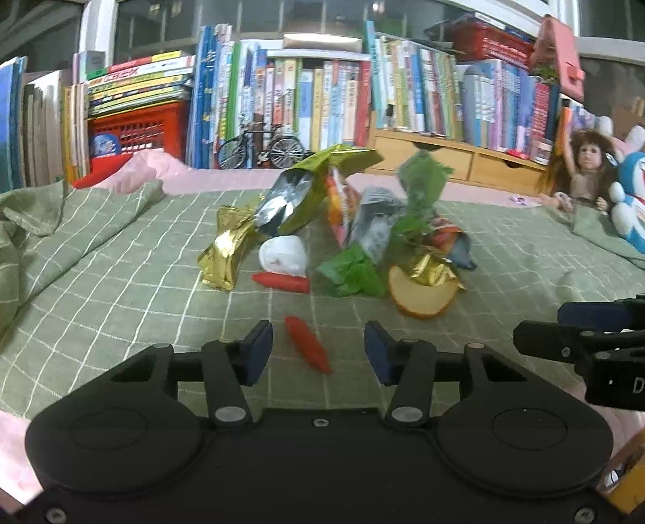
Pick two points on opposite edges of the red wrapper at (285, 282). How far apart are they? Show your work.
True size ≈ 4.5 cm
Edges: (251, 278), (309, 286)
Size in the image = √((309 - 251)² + (286 - 278)²) = 59 px
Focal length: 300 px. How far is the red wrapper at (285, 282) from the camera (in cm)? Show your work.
Distance = focal length · true size / size in the image = 300 · 4.5 / 59 = 22.9 cm
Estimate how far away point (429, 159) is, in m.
0.215
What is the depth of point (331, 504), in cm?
3.6
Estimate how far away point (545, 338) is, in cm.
11.7
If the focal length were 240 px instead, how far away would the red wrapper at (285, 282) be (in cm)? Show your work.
Distance = focal length · true size / size in the image = 240 · 4.5 / 59 = 18.3 cm
